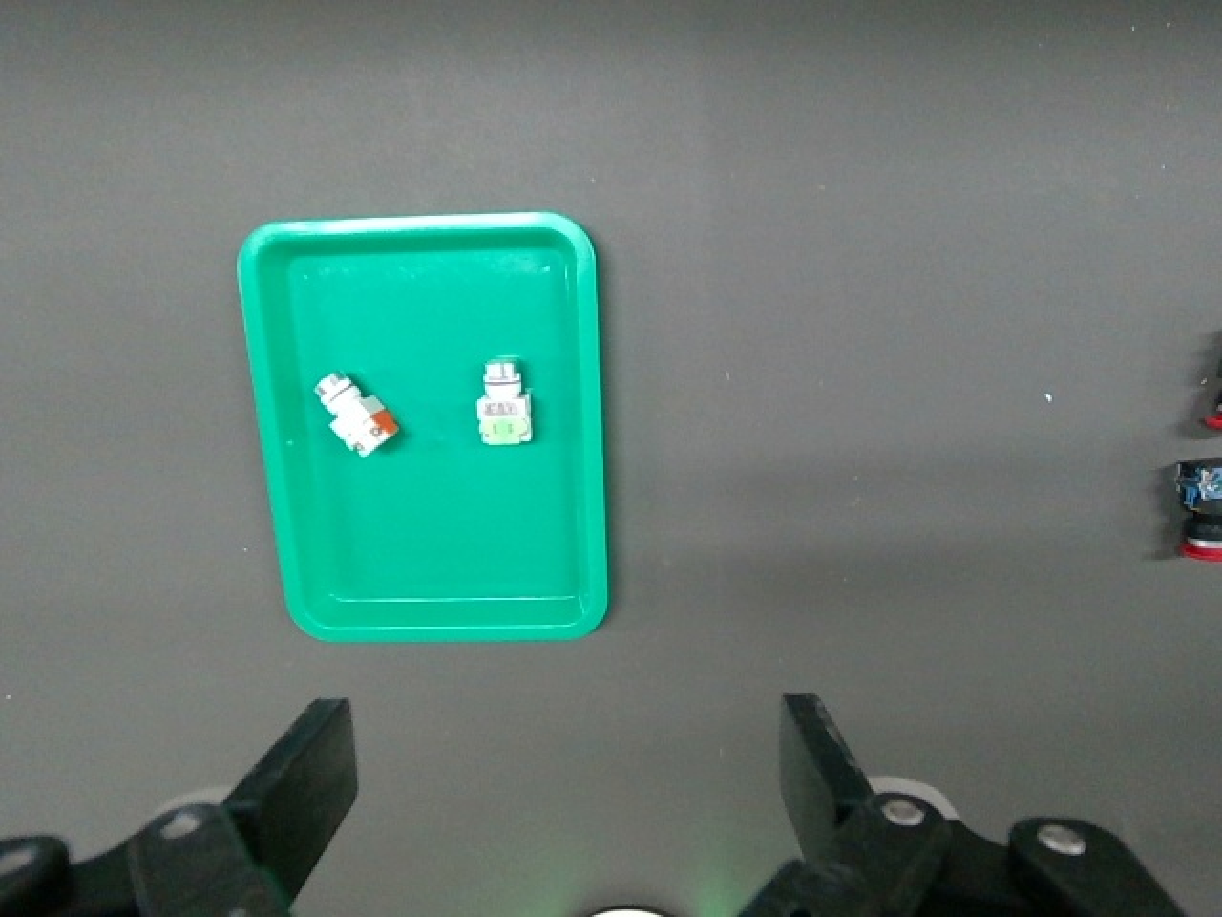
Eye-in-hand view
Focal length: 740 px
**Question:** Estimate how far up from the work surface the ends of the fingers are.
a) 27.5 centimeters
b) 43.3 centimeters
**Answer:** b

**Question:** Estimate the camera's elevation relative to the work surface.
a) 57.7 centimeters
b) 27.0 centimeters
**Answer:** a

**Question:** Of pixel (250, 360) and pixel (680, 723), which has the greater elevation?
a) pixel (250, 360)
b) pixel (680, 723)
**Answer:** a

